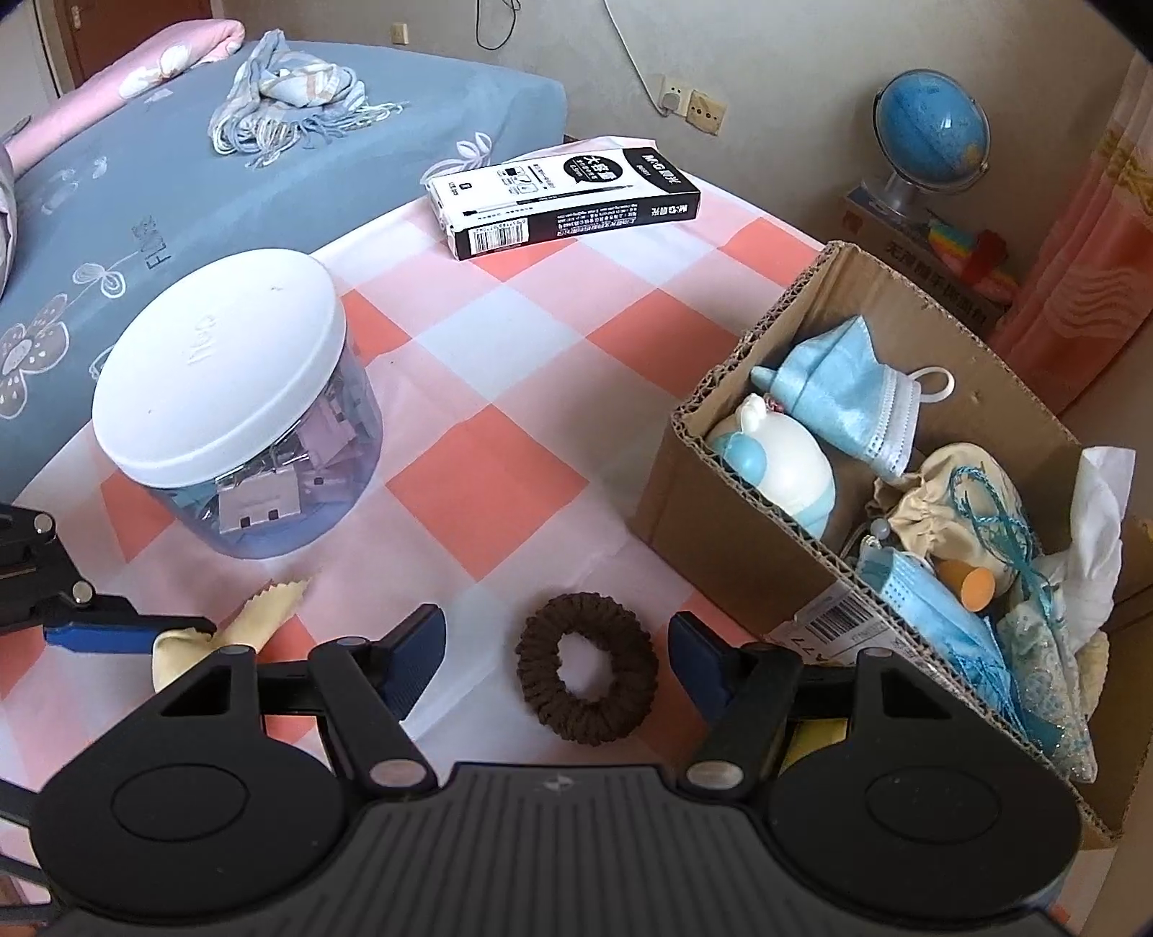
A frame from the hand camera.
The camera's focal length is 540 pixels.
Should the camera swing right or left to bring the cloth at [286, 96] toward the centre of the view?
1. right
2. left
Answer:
2
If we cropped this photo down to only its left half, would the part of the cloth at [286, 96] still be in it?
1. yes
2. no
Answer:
1
